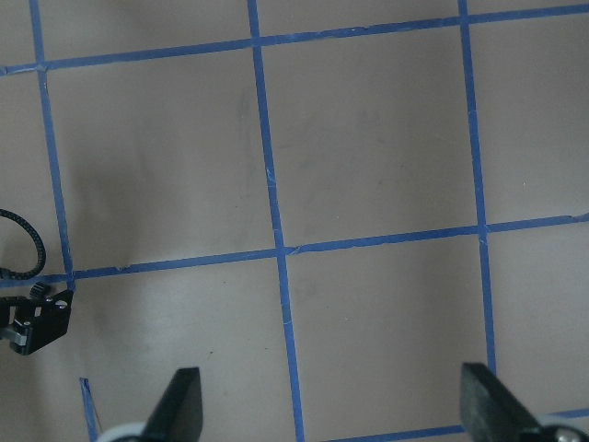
[request] What's the camera depth reading for point <172, 40> in cm? Answer in JSON.
[reply] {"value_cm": 48.0}
[request] Which is closer to where the photo was taken from, point <350, 77> or point <478, 371>? Answer in JSON.
[reply] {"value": "point <478, 371>"}
[request] What is the Euclidean distance between point <536, 152> and point <45, 24> in cm? Answer in JSON.
[reply] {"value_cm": 57.7}
[request] How far away from the viewer does point <43, 221> sit in cm? Answer in JSON.
[reply] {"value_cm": 49.1}
[request] Between point <478, 371> and point <172, 40>, how far is it in cm? Answer in JSON.
[reply] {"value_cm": 46.9}
